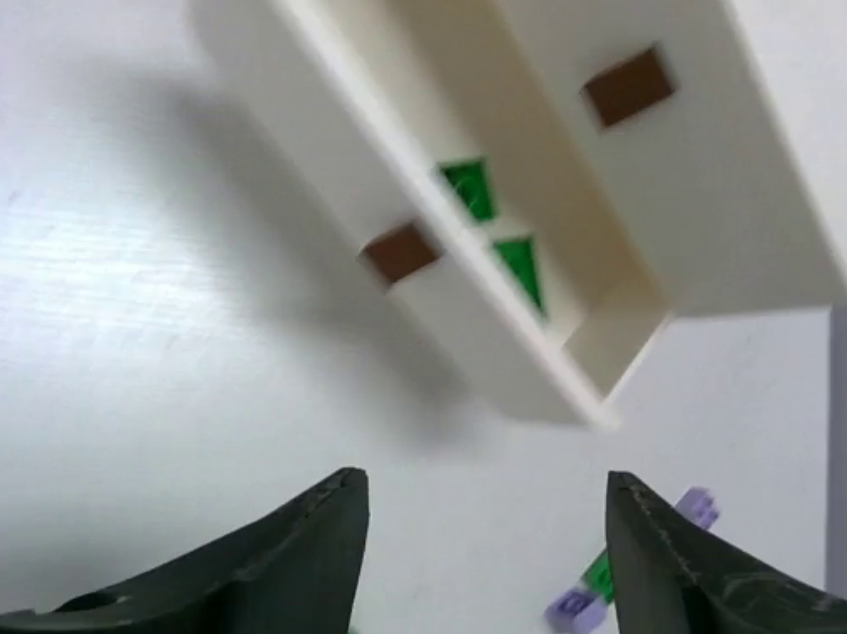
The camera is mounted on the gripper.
- Is the small green lego at column 596, row 579 on the gripper's right or left side?
= right
- Do I correct left or right to get aligned with the green brick at column 470, row 180?
= left
- What depth would a depth sensor at the camera report for the small green lego at column 596, row 579? (Unit: m) Just the number.
= 0.53
